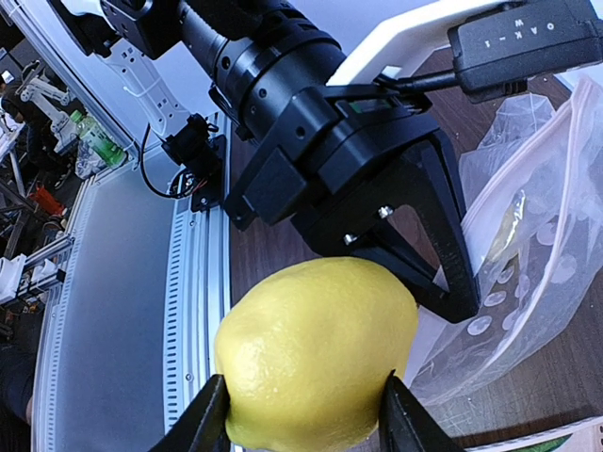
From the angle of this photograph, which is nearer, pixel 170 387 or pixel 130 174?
pixel 170 387

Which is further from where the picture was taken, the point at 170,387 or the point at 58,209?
the point at 58,209

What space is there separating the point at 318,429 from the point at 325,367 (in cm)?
2.0

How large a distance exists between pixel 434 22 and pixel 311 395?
113 millimetres

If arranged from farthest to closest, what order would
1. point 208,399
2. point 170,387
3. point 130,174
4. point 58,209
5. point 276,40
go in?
point 58,209 → point 130,174 → point 170,387 → point 276,40 → point 208,399

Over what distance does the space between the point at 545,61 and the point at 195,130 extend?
532 millimetres

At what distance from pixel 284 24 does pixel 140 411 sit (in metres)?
0.52

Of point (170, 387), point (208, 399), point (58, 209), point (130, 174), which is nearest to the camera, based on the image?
point (208, 399)

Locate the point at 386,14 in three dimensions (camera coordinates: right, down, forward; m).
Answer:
(0.178, -0.462, 0.586)

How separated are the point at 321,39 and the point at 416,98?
52 millimetres

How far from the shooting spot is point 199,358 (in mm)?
412

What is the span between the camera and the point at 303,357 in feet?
0.26

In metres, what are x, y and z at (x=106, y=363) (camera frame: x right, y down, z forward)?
(-0.357, 0.251, 0.458)

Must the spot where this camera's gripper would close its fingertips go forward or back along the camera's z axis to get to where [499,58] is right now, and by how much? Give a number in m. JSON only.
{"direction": "back", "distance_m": 0.021}

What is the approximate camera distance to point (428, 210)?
4.14 inches

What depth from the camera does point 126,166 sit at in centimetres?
78.4

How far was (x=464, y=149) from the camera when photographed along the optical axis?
1.481 feet

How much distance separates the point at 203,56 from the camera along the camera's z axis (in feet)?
0.44

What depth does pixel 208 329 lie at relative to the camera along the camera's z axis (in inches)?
17.11

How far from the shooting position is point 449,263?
0.11m

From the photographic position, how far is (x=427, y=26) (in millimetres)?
80

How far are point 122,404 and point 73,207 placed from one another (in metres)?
0.67

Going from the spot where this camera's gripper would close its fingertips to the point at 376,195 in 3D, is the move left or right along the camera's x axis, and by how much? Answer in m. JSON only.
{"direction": "right", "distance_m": 0.023}

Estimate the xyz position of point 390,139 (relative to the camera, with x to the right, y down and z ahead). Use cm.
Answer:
(2.5, -2.5, 9.1)

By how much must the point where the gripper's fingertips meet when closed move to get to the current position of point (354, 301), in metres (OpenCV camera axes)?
(0.013, -0.032, 0.000)

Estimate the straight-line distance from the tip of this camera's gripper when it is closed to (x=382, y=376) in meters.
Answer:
0.02

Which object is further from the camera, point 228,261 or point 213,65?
point 228,261
